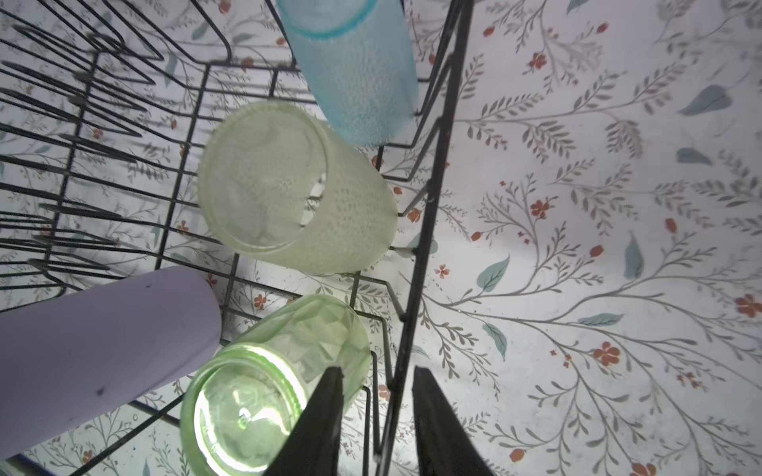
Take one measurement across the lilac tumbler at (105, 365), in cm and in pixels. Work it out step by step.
Real span ≈ 7.0 cm
Opposite edges: (83, 290), (117, 407)
Apparent span = √((117 - 83)² + (407 - 290)²) = 122 px
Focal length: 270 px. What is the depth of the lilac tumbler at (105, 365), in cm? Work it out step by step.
Distance from the camera = focal length × real span / apparent span = 270 × 7.0 / 122 = 15.5 cm
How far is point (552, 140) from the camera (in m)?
0.209
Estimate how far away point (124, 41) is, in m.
0.310
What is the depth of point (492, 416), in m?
0.200
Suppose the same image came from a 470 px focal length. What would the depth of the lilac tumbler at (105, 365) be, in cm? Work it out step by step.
Distance from the camera = focal length × real span / apparent span = 470 × 7.0 / 122 = 27.0 cm
